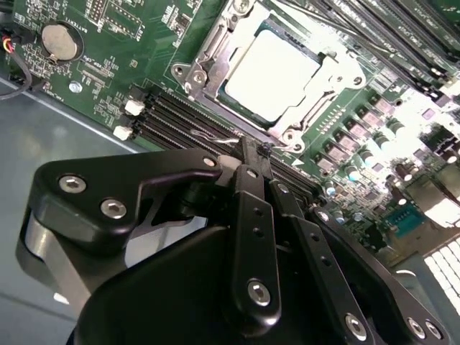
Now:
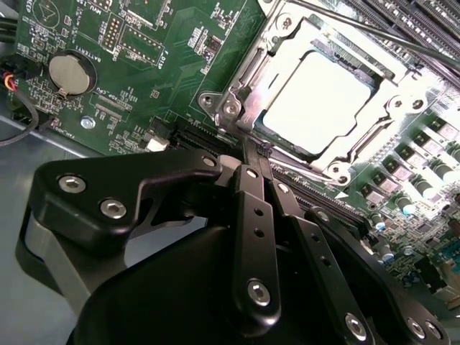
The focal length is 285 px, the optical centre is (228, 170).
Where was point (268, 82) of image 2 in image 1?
[229, 55]
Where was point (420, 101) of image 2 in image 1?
[360, 78]
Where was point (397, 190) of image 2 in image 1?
[345, 159]
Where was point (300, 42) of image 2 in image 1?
[254, 21]
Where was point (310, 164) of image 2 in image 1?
[268, 132]
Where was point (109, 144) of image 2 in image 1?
[94, 107]
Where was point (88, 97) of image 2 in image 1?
[75, 64]
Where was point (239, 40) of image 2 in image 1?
[205, 18]
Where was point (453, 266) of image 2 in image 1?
[396, 231]
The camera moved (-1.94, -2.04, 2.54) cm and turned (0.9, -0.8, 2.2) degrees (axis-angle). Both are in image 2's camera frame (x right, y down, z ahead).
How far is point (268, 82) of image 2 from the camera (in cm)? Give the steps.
Same point in image 1: (229, 55)
Lens distortion: small
Without the rotation = (229, 55) rotated by (-0.9, 0.8, -2.2) degrees = (229, 60)
Shift in x = 229 - 268 = -39 px
Pixels from centre = 229 - 228 = 1 px
Depth = (focal length × move right - pixels from centre × move ahead) / shift = (285 × (-1.94) - 1 × 2.54) / (-39) = (-552.9 - 2.54) / (-39) = -555.44 / (-39) = 14.2 cm
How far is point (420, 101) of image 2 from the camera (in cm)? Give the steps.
Same point in image 1: (360, 78)
Lens distortion: small
Without the rotation = (360, 78) rotated by (-0.9, 0.8, -2.2) degrees = (361, 77)
Shift in x = 361 - 420 = -59 px
Pixels from centre = 361 - 228 = 133 px
Depth = (focal length × move right - pixels from centre × move ahead) / shift = (285 × (-1.94) - 133 × 2.54) / (-59) = (-552.9 - 337.82) / (-59) = -890.72 / (-59) = 15.1 cm
